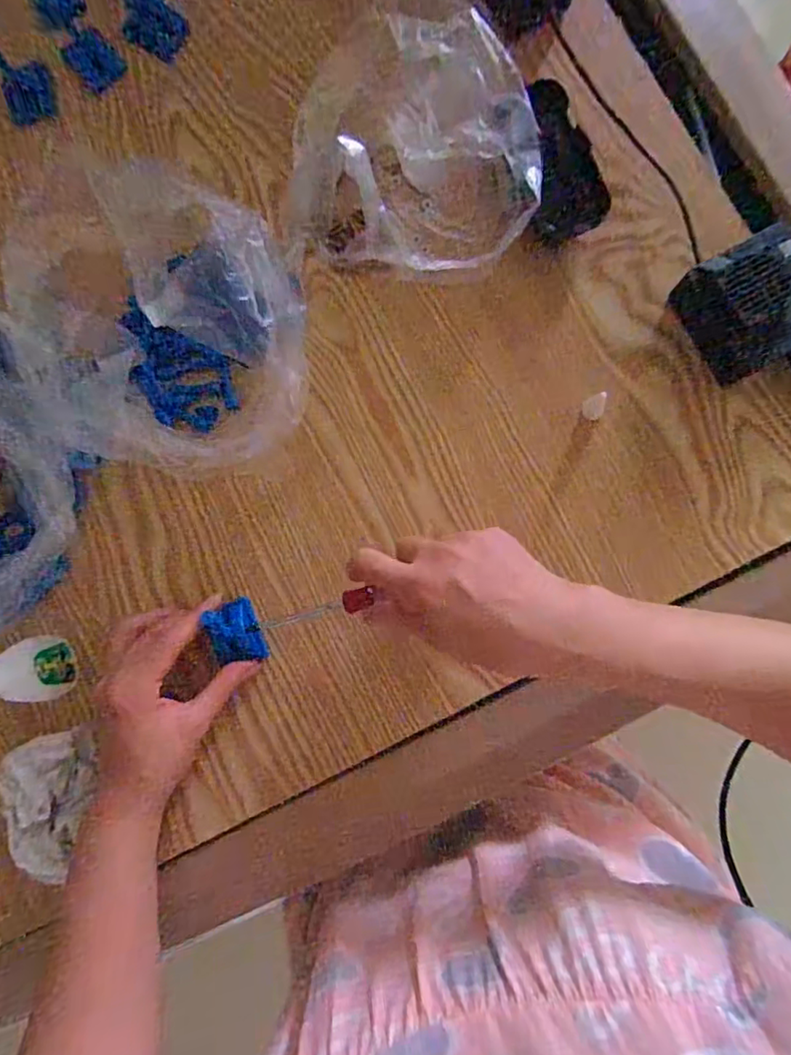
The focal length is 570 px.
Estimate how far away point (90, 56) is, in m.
0.440
